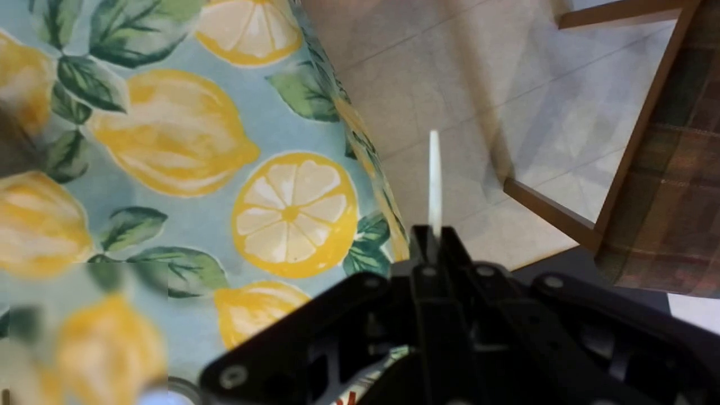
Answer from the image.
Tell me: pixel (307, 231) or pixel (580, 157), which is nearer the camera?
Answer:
pixel (307, 231)
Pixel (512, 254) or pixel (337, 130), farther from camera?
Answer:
pixel (512, 254)
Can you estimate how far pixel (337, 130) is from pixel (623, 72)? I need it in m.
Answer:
0.991
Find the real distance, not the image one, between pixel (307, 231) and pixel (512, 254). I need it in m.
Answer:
0.960
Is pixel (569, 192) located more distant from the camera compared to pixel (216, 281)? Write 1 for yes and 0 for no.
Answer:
1
